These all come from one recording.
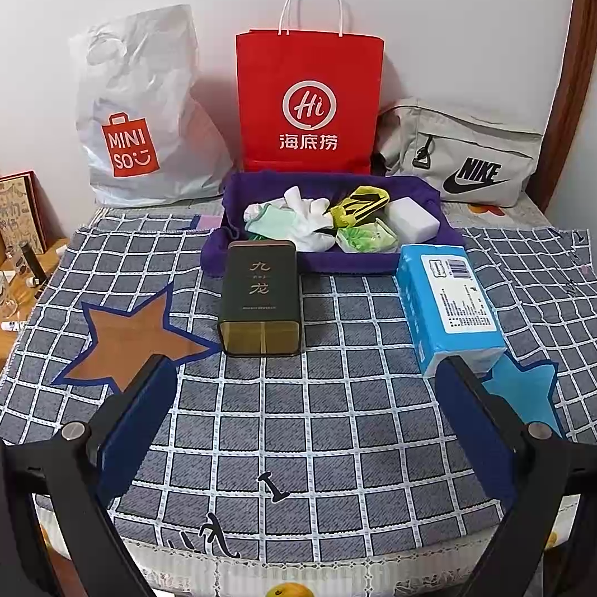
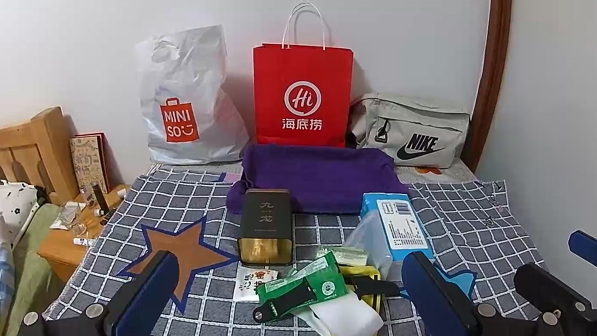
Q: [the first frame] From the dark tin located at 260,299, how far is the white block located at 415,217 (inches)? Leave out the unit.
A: 11.3
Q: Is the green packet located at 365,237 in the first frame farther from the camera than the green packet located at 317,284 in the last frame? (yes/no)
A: yes
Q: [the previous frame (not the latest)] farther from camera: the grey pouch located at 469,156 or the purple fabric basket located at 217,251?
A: grey pouch
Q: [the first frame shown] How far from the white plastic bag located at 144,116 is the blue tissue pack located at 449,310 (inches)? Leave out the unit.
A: 18.1
